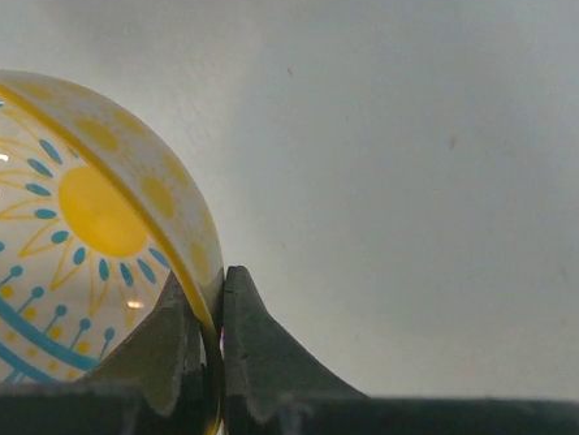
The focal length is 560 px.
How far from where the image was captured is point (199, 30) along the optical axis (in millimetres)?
195

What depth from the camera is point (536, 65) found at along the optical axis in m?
0.156

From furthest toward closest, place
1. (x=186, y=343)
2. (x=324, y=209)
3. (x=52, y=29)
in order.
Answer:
(x=52, y=29), (x=324, y=209), (x=186, y=343)

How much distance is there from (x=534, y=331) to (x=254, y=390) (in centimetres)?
13.5

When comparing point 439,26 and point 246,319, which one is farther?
point 439,26

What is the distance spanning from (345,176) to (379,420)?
16.0cm

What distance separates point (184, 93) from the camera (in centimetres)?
20.6

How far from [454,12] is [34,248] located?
14.1cm

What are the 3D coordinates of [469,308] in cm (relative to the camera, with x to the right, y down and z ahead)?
(5.6, 2.9, 18.7)

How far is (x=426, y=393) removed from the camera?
0.205m

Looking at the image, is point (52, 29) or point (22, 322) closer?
point (22, 322)

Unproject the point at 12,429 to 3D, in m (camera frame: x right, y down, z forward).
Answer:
(-0.016, 0.012, 0.030)

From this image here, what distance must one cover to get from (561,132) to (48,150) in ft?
0.460

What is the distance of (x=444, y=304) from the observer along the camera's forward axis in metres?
0.191

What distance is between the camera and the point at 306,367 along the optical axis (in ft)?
0.271

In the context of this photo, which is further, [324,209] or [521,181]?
[324,209]

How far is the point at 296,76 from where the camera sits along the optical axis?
18.6cm

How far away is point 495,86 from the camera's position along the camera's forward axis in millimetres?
162

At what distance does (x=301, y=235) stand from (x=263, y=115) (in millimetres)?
45

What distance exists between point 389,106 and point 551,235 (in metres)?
0.059

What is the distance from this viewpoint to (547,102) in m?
0.158

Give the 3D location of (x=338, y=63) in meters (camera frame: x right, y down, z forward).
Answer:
(0.015, -0.048, 0.178)

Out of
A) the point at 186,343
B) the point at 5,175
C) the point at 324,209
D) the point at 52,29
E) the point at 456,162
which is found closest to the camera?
the point at 186,343
